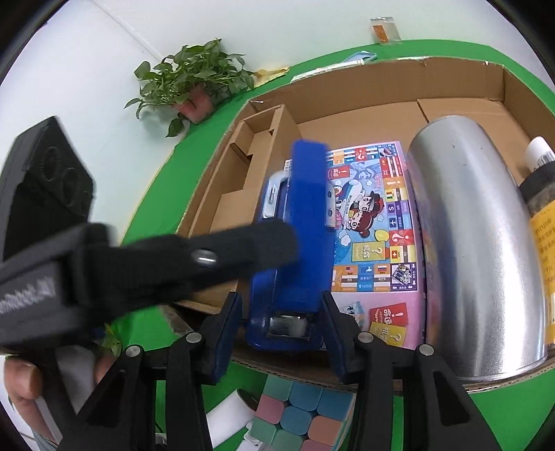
[INFO] camera-to-spot at pixel <182, 138> distance: 33.6 inches.
[INFO] viewer distance to the spot at pixel <406, 111>: 8.9 inches.
[INFO] measured depth of the spot at pixel <338, 61>: 19.6 inches.
[INFO] direct distance the spot at pixel <338, 61>–the spot at pixel <287, 384>: 32.1 inches.
